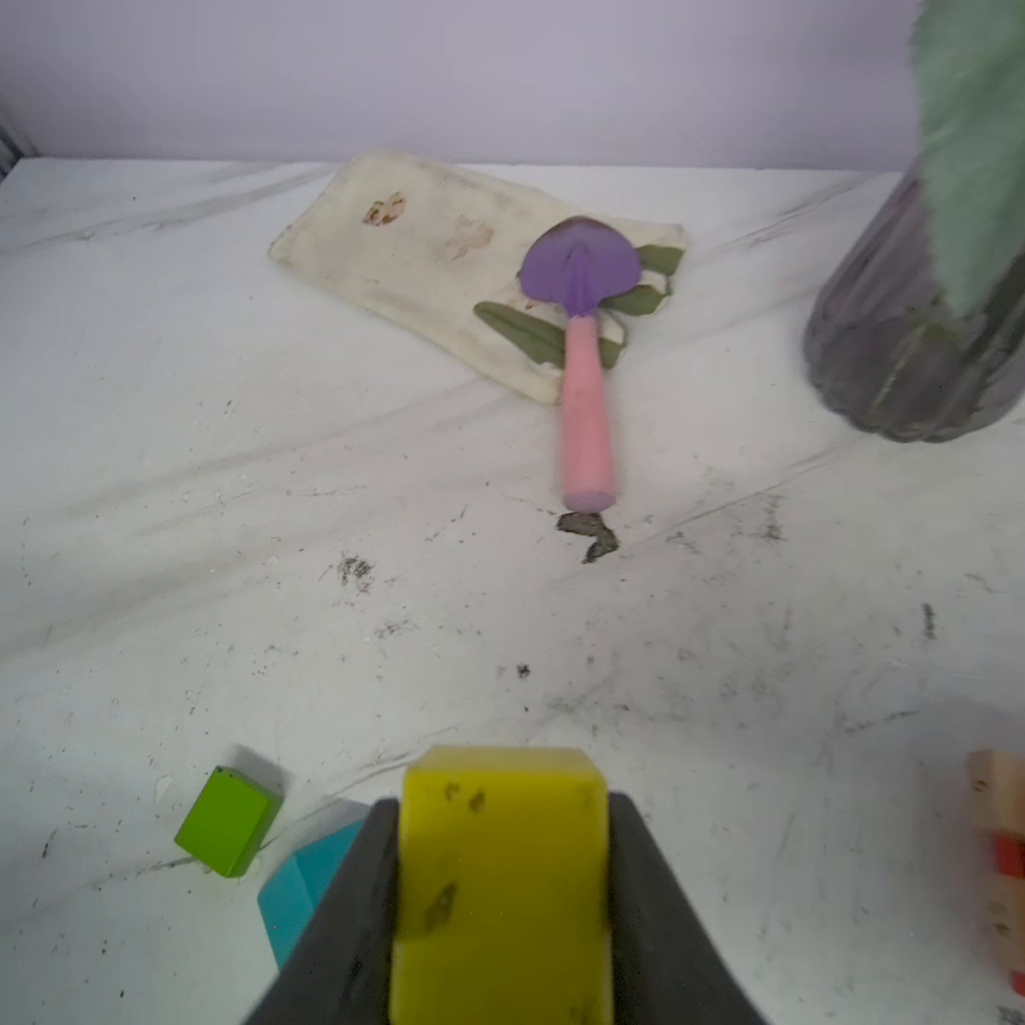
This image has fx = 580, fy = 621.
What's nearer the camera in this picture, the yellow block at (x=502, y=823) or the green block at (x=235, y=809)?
The yellow block.

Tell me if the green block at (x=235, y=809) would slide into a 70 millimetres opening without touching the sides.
Yep.

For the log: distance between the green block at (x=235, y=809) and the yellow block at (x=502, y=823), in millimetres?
208 millimetres.

